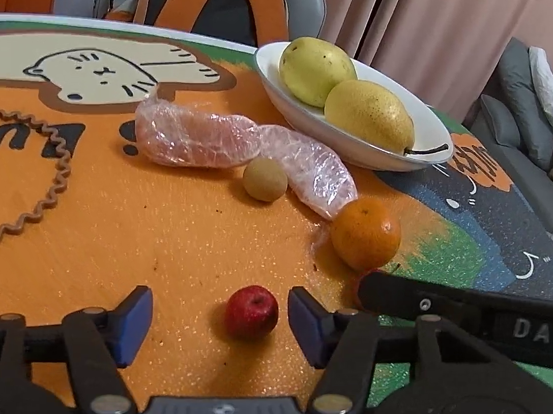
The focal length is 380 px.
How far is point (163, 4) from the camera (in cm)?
60.3
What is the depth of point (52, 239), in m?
0.18
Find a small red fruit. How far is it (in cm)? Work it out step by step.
Location: (252, 312)
Opposite edges: (224, 312), (279, 314)
Span in pixels = √((279 − 224)² + (314 − 312)²) = 55 px
Actual span ≈ 2.4 cm
Distance = focal length × actual span / span in pixels = 380 × 2.4 / 55 = 16.6 cm
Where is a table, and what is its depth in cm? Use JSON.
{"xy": [135, 232], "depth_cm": 19.5}
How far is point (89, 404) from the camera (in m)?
0.06
